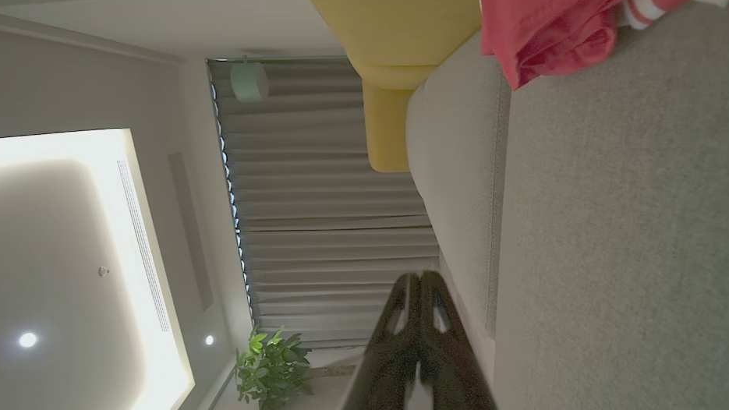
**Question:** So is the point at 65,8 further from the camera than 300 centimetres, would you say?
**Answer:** No.

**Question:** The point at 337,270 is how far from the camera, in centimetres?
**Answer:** About 402.1 centimetres.

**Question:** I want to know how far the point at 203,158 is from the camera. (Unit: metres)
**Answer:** About 3.850 metres.

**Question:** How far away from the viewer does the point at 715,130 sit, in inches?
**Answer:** About 4.6 inches.

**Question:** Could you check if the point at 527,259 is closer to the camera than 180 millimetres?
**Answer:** No.

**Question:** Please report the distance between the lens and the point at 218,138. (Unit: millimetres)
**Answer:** About 3792 millimetres.

